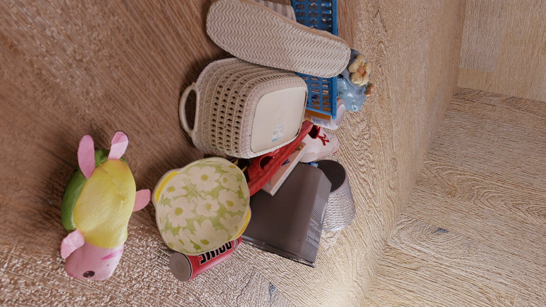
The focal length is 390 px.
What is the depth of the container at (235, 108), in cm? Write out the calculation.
Opposite edges: (178, 108), (304, 108)
Actual size across the line of sight ≈ 24.7 cm
Apparent size = 304 - 178 = 126 px
Depth = focal length · actual size / apparent size = 390 · 24.7 / 126 = 76.5 cm
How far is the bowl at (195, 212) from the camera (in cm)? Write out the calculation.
Opposite edges: (151, 201), (249, 201)
Actual size across the line of sight ≈ 18.4 cm
Apparent size = 249 - 151 = 98 px
Depth = focal length · actual size / apparent size = 390 · 18.4 / 98 = 73.2 cm
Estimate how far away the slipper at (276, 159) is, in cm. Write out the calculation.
Opposite edges: (311, 122), (249, 195)
Actual size across the line of sight ≈ 21.6 cm
Apparent size = √((311 - 249)² + (195 - 122)²) = 96 px
Depth = focal length · actual size / apparent size = 390 · 21.6 / 96 = 87.8 cm
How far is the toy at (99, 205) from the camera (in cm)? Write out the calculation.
Opposite edges: (125, 133), (79, 278)
Actual size across the line of sight ≈ 22.2 cm
Apparent size = √((125 - 79)² + (278 - 133)²) = 152 px
Depth = focal length · actual size / apparent size = 390 · 22.2 / 152 = 57.0 cm
